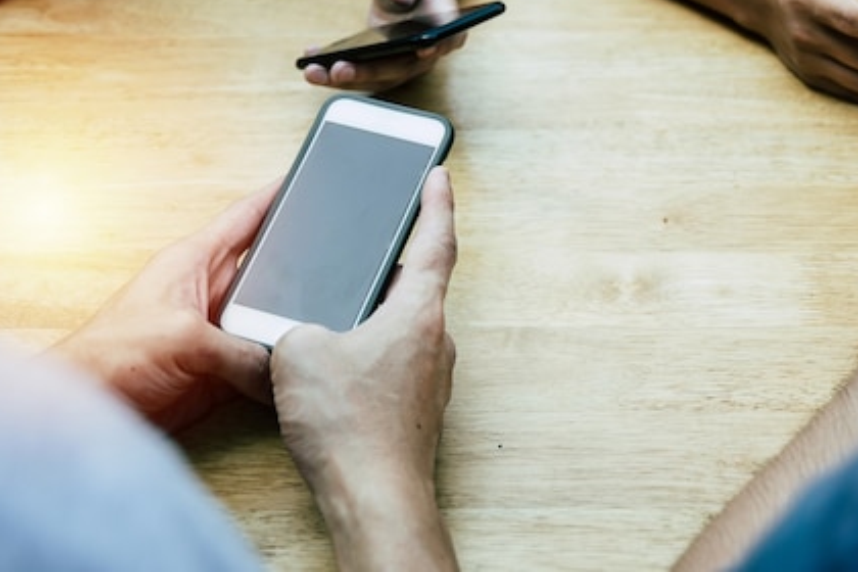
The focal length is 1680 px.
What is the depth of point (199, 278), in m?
0.77
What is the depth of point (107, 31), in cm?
94.3
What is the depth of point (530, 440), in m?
0.75
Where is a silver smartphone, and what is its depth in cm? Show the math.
Location: (338, 219)
Endpoints: (258, 342), (411, 109)
Apparent size = √((411 - 258)² + (342 - 109)²) = 279 px
True size ≈ 13.0 cm
Distance = focal length × true size / apparent size = 1680 × 13.0 / 279 = 78.3 cm
